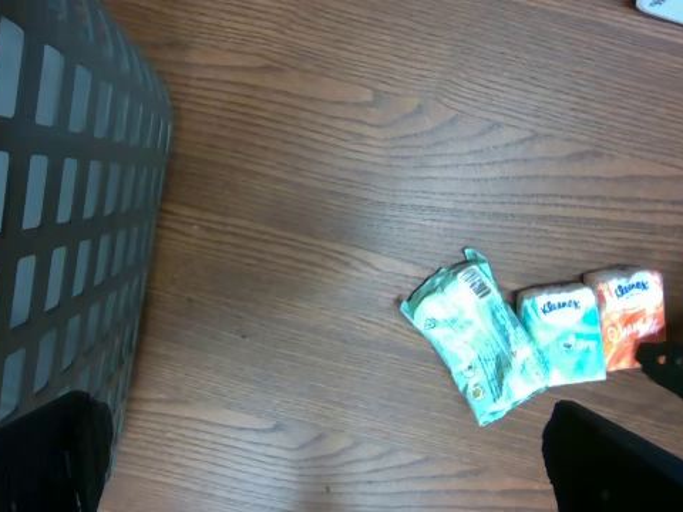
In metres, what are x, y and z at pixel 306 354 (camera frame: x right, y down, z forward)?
(-0.030, 0.083, 0.387)

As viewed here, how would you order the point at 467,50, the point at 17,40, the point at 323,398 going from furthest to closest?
the point at 323,398, the point at 467,50, the point at 17,40

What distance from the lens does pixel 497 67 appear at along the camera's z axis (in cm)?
36.0

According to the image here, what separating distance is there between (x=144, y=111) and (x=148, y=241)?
4.07 inches

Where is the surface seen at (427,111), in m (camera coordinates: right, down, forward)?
(0.067, -0.113, 0.363)

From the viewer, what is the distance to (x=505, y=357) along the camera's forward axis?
358 mm

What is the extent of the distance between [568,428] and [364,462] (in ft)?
1.137

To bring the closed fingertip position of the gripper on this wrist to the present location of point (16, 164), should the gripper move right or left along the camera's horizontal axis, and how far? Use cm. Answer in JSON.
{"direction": "left", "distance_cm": 9.6}

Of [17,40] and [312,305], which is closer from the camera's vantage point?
[17,40]

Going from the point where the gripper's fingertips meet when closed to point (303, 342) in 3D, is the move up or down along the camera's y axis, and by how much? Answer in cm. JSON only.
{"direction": "down", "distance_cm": 3.8}

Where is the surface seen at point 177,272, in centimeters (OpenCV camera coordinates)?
(-13.5, 1.3, 37.4)

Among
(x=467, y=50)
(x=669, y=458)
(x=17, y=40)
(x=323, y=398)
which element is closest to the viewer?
(x=669, y=458)

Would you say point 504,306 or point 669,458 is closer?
point 669,458

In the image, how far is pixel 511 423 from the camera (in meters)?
0.400

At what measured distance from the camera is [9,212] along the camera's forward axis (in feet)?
0.460

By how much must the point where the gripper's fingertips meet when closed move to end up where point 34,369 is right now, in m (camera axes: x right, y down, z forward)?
(-0.118, 0.011, 0.083)

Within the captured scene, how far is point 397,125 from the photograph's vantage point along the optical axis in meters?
0.364

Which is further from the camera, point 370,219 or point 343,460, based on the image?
point 343,460

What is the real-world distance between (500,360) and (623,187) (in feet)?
0.562

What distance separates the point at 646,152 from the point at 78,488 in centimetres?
42.7

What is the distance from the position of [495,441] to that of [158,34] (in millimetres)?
433

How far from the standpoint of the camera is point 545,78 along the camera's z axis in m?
0.362

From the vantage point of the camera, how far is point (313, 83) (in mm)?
358

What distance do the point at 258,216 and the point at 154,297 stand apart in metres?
0.110

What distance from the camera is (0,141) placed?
0.419 feet

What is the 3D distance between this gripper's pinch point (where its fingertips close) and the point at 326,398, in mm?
311

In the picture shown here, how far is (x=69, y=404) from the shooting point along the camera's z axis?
0.277 ft
